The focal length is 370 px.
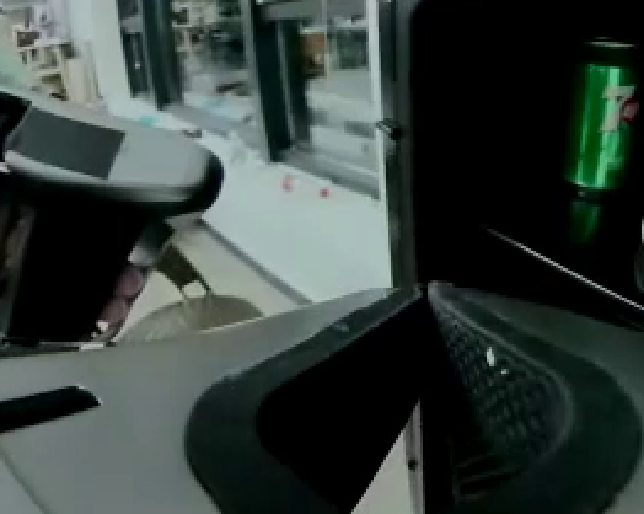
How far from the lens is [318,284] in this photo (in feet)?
4.01

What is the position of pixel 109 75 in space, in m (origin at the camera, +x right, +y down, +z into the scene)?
(-2.027, -1.456, 3.066)

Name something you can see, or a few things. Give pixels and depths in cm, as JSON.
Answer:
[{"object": "green can", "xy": [603, 116], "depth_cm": 19.0}]

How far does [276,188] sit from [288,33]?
0.62 m

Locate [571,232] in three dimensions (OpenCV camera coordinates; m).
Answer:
(0.154, -0.005, 0.206)

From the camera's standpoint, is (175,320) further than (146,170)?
Yes

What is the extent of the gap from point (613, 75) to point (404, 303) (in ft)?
0.70

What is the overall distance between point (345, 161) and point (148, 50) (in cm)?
202.0

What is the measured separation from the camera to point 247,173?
152.7 cm

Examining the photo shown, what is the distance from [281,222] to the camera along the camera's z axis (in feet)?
4.12

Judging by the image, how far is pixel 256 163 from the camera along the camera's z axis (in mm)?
1589

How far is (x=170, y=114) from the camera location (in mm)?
2484

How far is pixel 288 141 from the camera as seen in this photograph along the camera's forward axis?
5.217 ft

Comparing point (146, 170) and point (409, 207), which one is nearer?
point (146, 170)

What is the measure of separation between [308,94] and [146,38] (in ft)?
5.67

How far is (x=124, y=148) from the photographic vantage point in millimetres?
129

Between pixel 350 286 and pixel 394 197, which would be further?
pixel 350 286

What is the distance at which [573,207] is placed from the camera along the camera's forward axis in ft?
0.75
